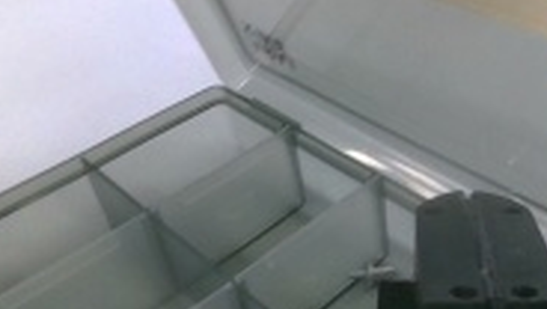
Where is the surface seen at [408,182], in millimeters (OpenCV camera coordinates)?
(47, 10, 220)

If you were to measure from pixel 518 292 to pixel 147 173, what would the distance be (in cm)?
21.2

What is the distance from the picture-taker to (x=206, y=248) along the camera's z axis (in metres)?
0.250

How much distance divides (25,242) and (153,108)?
0.124 metres

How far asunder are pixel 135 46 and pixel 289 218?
0.647 ft

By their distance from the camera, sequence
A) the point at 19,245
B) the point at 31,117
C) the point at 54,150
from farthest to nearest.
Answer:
1. the point at 31,117
2. the point at 54,150
3. the point at 19,245

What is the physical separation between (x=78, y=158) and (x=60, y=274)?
0.189 feet

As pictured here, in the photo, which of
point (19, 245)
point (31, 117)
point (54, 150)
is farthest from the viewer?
point (31, 117)

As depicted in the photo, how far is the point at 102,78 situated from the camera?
1.295ft

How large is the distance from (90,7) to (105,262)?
0.293 metres

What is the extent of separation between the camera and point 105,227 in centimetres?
27.5

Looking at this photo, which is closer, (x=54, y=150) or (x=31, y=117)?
(x=54, y=150)

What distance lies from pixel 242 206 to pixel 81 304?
0.211 ft

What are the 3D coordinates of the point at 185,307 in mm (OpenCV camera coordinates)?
(-31, 56, 244)

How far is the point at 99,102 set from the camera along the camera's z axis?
0.375 metres

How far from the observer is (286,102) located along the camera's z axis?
0.273 m

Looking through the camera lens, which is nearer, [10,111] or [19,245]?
[19,245]

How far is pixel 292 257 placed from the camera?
209 mm

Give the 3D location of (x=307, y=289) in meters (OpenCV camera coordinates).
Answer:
(0.012, 0.046, 0.220)

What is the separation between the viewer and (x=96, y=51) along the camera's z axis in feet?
1.387

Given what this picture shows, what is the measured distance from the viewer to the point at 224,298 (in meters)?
0.194

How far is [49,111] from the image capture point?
0.375 m
